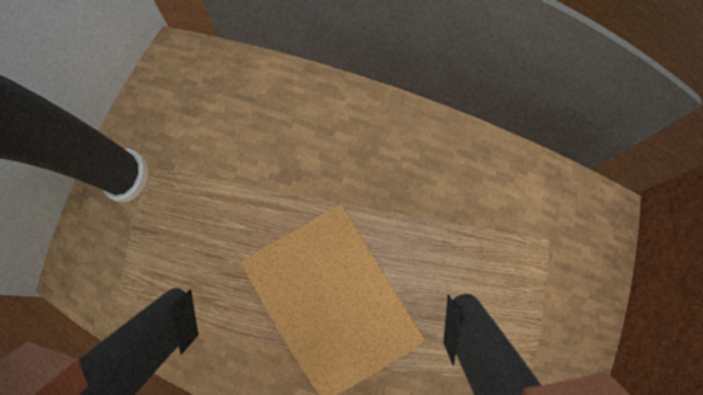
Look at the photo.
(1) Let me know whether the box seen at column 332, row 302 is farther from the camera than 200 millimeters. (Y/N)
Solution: Y
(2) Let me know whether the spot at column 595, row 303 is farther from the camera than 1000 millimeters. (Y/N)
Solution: N
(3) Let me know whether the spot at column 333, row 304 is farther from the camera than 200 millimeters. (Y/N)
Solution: Y
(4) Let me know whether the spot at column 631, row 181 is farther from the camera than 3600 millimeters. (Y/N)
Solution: N
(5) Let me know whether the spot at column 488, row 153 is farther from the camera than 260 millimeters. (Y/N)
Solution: Y
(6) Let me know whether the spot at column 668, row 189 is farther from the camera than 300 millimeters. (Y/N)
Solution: Y
